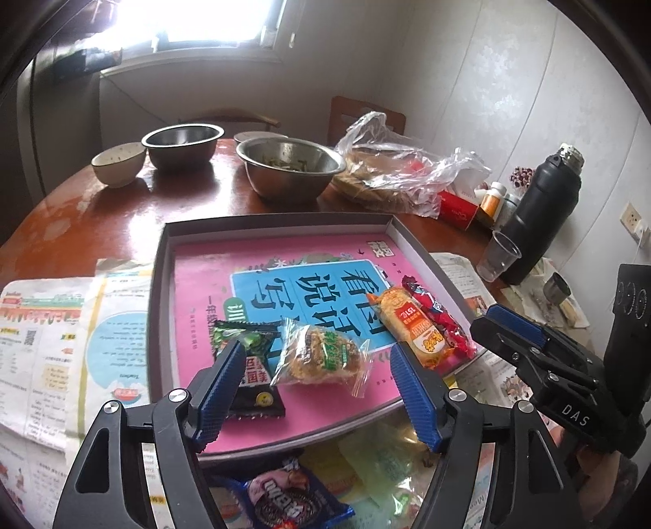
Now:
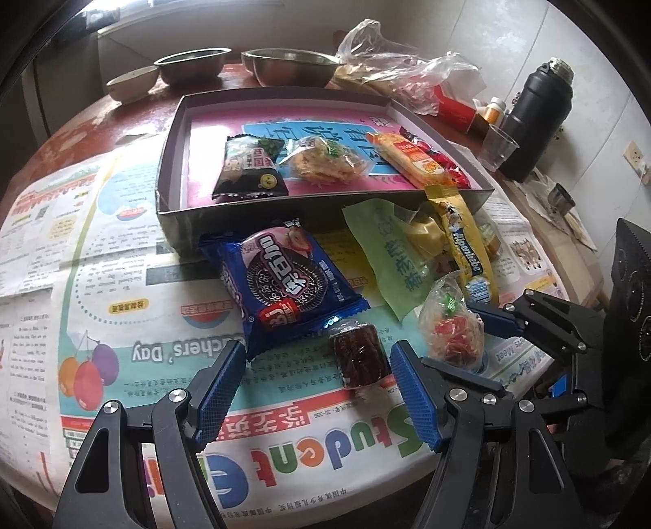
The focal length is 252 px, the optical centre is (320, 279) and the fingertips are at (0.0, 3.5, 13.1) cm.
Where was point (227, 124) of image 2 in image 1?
[214, 266]
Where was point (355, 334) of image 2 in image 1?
out of view
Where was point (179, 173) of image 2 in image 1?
[168, 348]
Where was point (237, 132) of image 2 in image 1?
[225, 287]
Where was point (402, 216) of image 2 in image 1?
[394, 427]
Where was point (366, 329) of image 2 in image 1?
out of view
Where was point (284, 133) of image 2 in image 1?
[277, 292]
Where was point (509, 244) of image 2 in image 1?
[499, 385]
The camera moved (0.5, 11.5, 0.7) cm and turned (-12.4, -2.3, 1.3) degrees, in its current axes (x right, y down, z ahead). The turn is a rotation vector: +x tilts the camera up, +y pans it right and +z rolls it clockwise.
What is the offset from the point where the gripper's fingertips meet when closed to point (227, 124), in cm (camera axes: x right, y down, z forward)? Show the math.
Same point in image 1: (214, 266)
Lens distortion: too large to triangulate
Estimated depth ≈ 22.8 cm
Right of the camera ≈ -10.3 cm
Down from the camera ≈ -17.2 cm
Offset = (right, down, depth) - fingertips = (-10.3, -17.2, 22.8) - (0.0, 3.5, 13.1) = (-10.3, -20.7, 9.7) cm
If I closed now, would that point be between the fingertips? no
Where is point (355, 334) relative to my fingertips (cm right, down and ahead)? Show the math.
Same point in image 1: out of view, so can't triangulate
Estimated depth ≈ 12.4 cm
Right of the camera = (x - centre x) * depth / focal length = (355 - 320) * 12.4 / 252 = 1.7 cm
Down from the camera = (y - centre y) * depth / focal length = (334 - 279) * 12.4 / 252 = 2.7 cm
Offset = (right, down, depth) - fingertips = (1.7, 2.7, 12.4) - (0.0, 3.5, 13.1) = (1.7, -0.8, -0.7) cm
If I closed now, would that point be between the fingertips? yes
